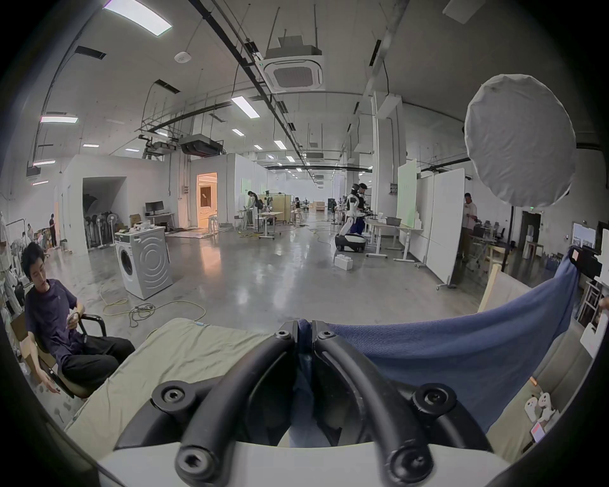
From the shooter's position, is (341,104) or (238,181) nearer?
(341,104)

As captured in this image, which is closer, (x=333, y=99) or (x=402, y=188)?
(x=402, y=188)

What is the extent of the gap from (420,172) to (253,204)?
207.23 inches

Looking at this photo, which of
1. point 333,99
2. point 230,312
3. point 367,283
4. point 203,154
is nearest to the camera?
point 230,312

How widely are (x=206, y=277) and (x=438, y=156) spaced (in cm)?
850.3

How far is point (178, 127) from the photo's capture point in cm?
480.9

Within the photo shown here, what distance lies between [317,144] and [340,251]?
575.3 centimetres

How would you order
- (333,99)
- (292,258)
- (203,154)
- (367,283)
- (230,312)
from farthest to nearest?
(203,154)
(333,99)
(292,258)
(367,283)
(230,312)

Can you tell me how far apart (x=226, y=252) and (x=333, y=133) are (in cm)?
641.7

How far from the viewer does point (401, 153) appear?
4.901 metres

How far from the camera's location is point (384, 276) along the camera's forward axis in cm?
276.3

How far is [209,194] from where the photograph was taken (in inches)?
256.14

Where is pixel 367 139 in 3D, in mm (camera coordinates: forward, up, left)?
(5915, 4012, -2392)

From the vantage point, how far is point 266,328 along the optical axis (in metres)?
1.553

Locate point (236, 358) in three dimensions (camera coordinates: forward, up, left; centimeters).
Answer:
(67.2, -51.2, 30.5)

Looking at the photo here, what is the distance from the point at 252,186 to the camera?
733.1 centimetres

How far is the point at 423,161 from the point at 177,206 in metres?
9.632

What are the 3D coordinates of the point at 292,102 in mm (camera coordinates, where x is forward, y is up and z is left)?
(5206, 5115, 433)

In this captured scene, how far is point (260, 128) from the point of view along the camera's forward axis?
6119mm

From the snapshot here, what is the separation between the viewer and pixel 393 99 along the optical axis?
262.2 centimetres

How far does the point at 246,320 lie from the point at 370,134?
7.088m

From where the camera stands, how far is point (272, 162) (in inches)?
284.91

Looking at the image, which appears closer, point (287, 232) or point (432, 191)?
point (432, 191)
